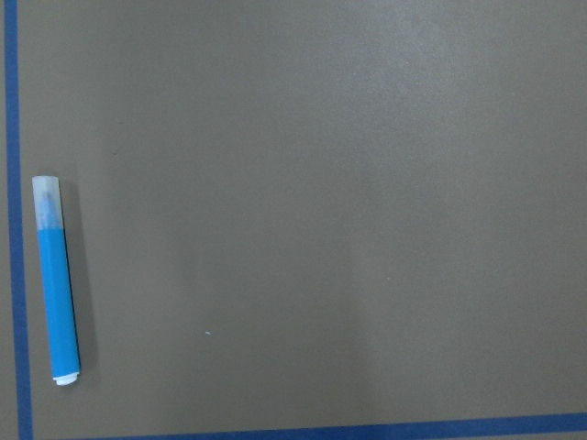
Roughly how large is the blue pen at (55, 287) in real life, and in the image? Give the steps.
Real size ≈ 13.3 cm
Endpoints: (43, 176), (67, 384)
Apparent size = √((67 − 43)² + (384 − 176)²) = 209 px
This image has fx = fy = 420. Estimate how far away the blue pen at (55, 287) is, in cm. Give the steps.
Depth = focal length × real size / apparent size = 420 × 13.3 / 209 = 26.7 cm
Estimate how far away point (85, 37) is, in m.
0.293
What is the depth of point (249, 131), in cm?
27.3
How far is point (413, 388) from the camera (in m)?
0.247
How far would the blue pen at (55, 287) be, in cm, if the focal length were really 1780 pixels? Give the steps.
Depth = focal length × real size / apparent size = 1780 × 13.3 / 209 = 113.3 cm
